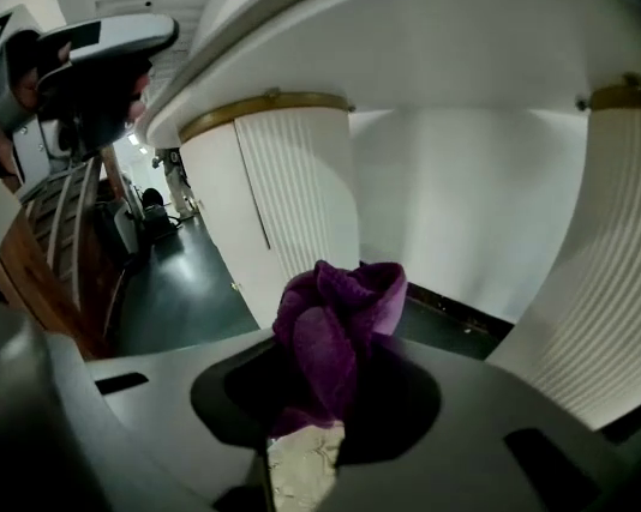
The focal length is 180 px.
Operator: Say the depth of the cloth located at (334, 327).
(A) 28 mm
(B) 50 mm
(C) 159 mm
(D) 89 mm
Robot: (D)
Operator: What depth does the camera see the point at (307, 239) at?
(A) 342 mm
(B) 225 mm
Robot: (A)
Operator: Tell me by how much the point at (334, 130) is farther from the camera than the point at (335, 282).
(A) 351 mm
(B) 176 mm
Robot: (B)
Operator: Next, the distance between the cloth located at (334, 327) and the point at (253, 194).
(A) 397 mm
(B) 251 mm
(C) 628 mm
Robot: (B)
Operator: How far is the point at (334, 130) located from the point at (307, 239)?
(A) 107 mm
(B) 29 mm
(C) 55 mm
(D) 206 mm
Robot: (D)
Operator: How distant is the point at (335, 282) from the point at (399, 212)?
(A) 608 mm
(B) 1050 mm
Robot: (A)
